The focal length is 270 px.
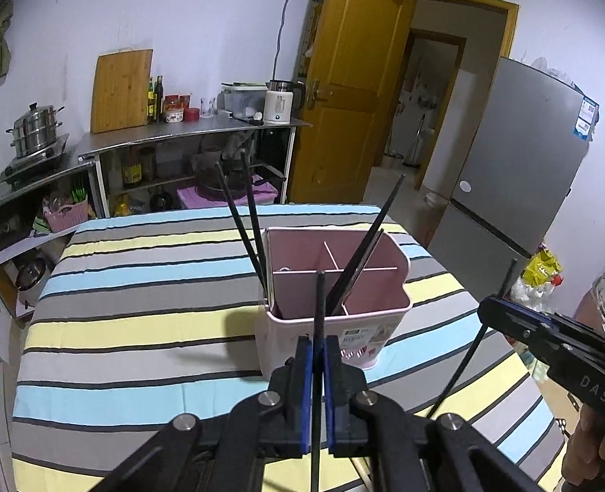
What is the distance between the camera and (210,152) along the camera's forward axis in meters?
1.489

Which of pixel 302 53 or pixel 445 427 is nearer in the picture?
pixel 445 427

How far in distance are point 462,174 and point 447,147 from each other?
1899 millimetres

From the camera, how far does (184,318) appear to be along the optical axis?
0.322 m

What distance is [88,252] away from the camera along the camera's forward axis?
1.276 feet

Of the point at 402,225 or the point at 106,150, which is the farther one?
the point at 402,225

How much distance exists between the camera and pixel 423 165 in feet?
9.639

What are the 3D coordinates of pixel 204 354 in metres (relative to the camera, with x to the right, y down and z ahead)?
(-0.116, 0.123, 0.287)

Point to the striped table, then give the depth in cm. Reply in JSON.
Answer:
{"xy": [142, 323], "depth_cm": 29.9}

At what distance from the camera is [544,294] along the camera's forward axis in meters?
0.944

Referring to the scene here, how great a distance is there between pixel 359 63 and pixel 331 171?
80.8cm

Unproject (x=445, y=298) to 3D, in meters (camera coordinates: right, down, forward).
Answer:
(0.246, 0.087, 0.420)

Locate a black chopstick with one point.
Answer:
(318,323)

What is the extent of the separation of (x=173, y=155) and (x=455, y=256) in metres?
1.574

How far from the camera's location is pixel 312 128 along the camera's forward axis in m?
1.574

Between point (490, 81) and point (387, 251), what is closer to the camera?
point (387, 251)

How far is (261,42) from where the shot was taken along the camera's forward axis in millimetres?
1357

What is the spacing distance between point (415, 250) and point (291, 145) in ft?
3.664

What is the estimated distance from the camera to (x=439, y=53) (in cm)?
243.5

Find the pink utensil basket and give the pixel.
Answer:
(333, 287)
